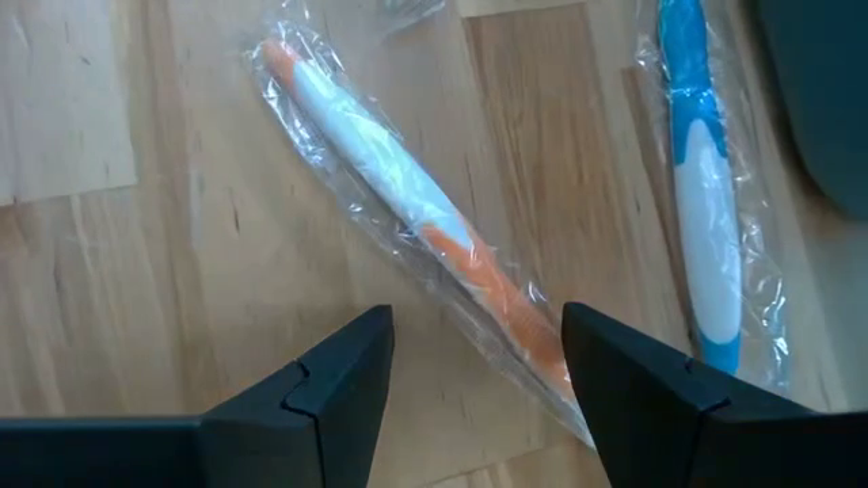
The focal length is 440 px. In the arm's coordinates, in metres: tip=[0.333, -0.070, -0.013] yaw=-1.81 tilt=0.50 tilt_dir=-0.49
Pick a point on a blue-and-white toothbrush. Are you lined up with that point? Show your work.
Blue-and-white toothbrush: at (705, 217)
Where the gripper would land: (485, 320)
Gap right in the picture ≈ 0.056 m
Gap up in the picture ≈ 0.026 m
Picture right, in the arm's axes = (cos(yaw), sin(yaw)) = (cos(-1.81), sin(-1.81)) = (-0.237, -0.972)
Picture up, in the arm's axes = (-sin(yaw), cos(yaw)) = (0.972, -0.237)
Move = gap right * picture right + gap up * picture up = 0.056 * (-0.237, -0.972) + 0.026 * (0.972, -0.237) = (0.012, -0.061) m
Target = tip + move = (0.333, -0.070) + (0.012, -0.061) = (0.345, -0.131) m
Length of the move = sqrt(0.012^2 + (-0.061)^2) = 0.062 m
Lined up (within 0.02 m)? 0.062 >= 0.02, so no
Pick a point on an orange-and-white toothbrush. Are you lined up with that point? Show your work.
Orange-and-white toothbrush: at (434, 244)
Where the gripper would land: (485, 320)
Gap right in the picture ≈ -0.014 m
Gap up in the picture ≈ 0.018 m
Picture right, in the arm's axes = (cos(yaw), sin(yaw)) = (cos(-1.81), sin(-1.81)) = (-0.237, -0.972)
Picture up, in the arm's axes = (-sin(yaw), cos(yaw)) = (0.972, -0.237)
Move = gap right * picture right + gap up * picture up = -0.014 * (-0.237, -0.972) + 0.018 * (0.972, -0.237) = (0.021, 0.009) m
Target = tip + move = (0.333, -0.070) + (0.021, 0.009) = (0.354, -0.061) m
Length of the move = sqrt(0.021^2 + 0.009^2) = 0.023 m
Lined up (within 0.02 m)? 0.023 >= 0.02, so no
